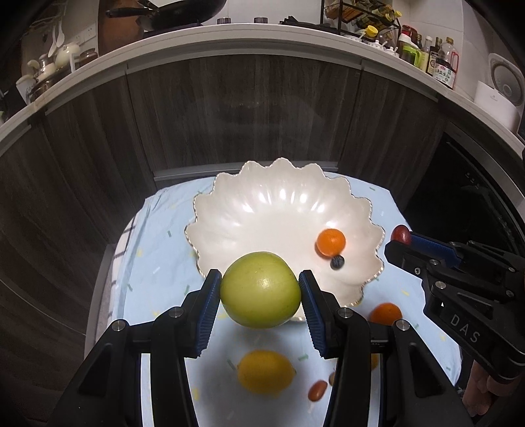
(1) Compute the norm of the vector from the red fruit at pixel <401, 233> to the lemon at pixel <265, 371>.
A) 0.362 m B) 0.178 m
Solution: B
(2) Which is further into the scene, the green apple at pixel <261, 289> or the red fruit at pixel <401, 233>?
A) the green apple B) the red fruit
Solution: B
(3) Does the blueberry at pixel <337, 263> or the white scalloped bowl at pixel <262, 213> sit farther from the camera?
A) the white scalloped bowl B) the blueberry
Solution: A
